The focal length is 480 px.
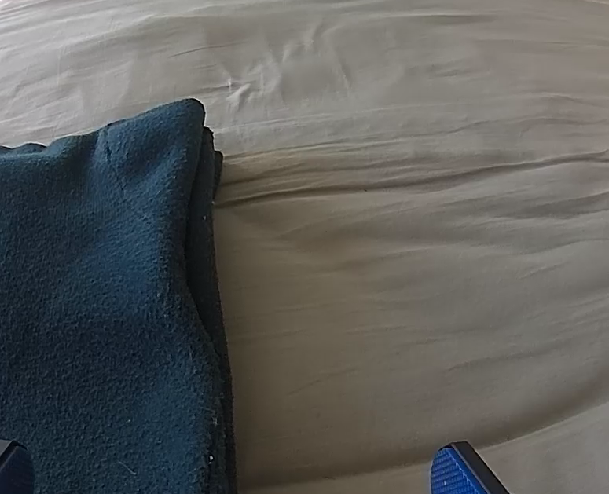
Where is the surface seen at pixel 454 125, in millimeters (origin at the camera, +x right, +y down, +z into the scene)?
(116, -94, 353)

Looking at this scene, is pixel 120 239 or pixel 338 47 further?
pixel 338 47

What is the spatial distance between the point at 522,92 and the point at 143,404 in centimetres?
40.7

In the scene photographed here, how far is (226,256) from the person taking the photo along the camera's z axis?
261 mm

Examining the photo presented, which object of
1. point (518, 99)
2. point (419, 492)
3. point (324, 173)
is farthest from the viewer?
point (518, 99)

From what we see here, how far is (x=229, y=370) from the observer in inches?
8.37

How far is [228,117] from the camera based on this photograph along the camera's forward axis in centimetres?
35.9

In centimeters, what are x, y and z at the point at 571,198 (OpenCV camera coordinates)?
(18.8, -3.8, 30.4)

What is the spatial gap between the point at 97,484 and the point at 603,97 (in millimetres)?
523

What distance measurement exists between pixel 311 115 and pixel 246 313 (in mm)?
185

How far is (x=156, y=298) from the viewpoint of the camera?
0.212 metres

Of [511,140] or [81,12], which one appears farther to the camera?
[81,12]

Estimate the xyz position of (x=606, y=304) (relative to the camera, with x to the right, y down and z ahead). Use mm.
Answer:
(177, 27, 242)

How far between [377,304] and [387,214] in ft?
0.216

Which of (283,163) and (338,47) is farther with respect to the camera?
(338,47)

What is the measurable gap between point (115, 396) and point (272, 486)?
0.253 feet

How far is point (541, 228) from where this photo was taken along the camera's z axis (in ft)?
0.921

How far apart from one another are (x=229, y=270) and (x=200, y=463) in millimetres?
112

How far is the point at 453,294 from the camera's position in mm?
245

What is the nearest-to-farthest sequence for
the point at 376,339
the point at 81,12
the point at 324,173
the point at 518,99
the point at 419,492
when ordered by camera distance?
1. the point at 419,492
2. the point at 376,339
3. the point at 324,173
4. the point at 518,99
5. the point at 81,12

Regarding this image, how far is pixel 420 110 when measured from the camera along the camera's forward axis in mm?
368

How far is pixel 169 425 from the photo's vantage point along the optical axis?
18.0 cm

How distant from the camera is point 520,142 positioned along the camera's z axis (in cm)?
34.4
